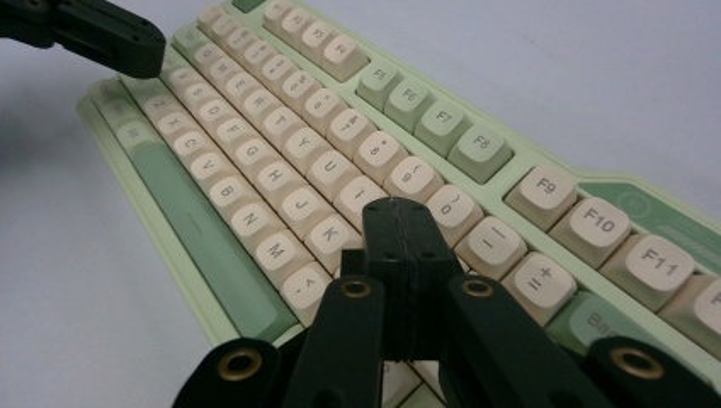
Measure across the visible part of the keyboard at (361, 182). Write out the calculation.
True size ~ 25.1 cm
Endpoints: (108, 158), (698, 214)
Size in pixels = sqrt((698 - 108)**2 + (214 - 158)**2) = 593 px
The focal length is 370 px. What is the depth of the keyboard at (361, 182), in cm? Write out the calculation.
Depth = focal length * true size / size in pixels = 370 * 25.1 / 593 = 15.7 cm
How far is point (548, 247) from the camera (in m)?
0.124
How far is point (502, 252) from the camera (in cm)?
12.0
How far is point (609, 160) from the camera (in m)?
0.169
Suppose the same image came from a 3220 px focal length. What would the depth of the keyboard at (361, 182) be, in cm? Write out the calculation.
Depth = focal length * true size / size in pixels = 3220 * 25.1 / 593 = 136.3 cm
